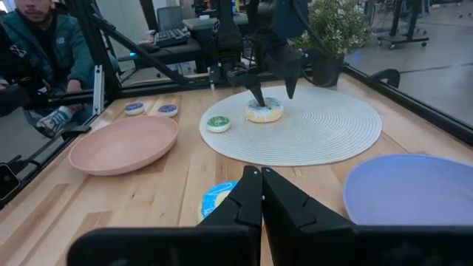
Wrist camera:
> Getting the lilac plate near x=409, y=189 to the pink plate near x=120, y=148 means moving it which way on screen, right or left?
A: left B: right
A
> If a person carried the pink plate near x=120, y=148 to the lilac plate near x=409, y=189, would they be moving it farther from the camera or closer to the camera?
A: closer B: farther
A
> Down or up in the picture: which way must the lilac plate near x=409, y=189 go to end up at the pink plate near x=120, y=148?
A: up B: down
A
